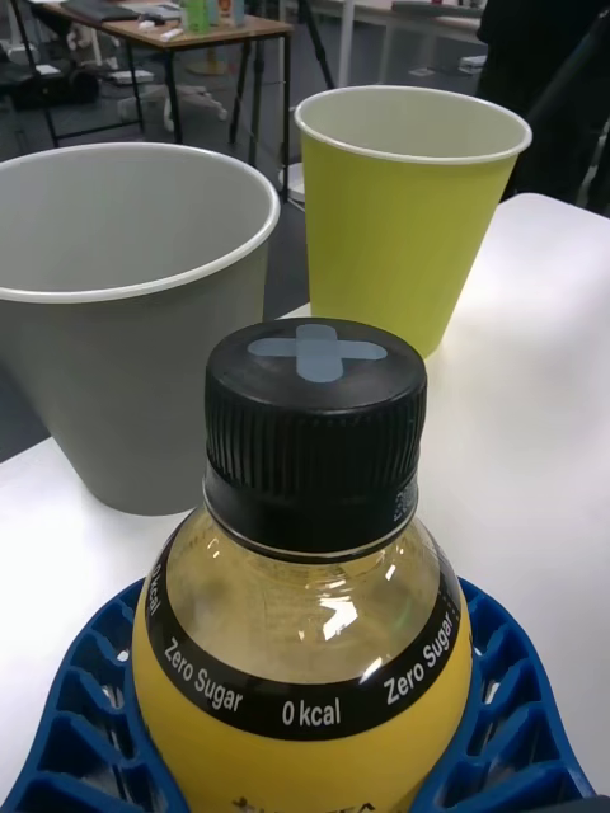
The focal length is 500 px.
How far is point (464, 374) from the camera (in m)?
0.55
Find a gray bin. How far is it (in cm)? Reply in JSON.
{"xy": [121, 319], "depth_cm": 24.7}
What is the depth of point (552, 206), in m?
0.87
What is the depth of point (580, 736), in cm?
31.3
